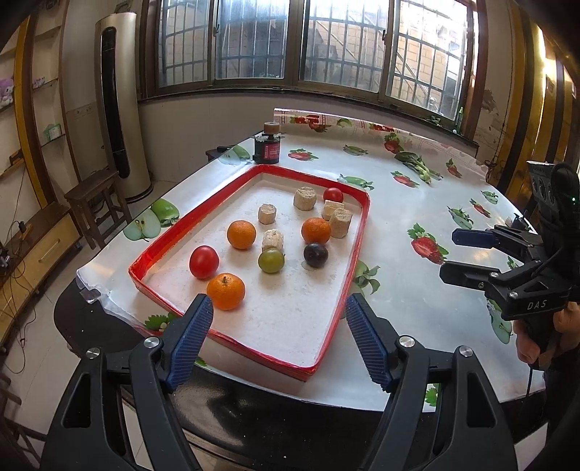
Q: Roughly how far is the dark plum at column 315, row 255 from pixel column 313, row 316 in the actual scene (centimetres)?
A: about 6.8 centimetres
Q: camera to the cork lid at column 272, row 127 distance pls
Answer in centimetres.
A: about 43.1 centimetres
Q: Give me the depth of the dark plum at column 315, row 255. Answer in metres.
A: about 0.239 metres
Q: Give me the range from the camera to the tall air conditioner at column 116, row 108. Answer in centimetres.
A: about 115.8 centimetres
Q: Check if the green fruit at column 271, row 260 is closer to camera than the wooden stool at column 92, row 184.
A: yes
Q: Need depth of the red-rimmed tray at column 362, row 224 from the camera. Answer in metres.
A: about 0.287 metres
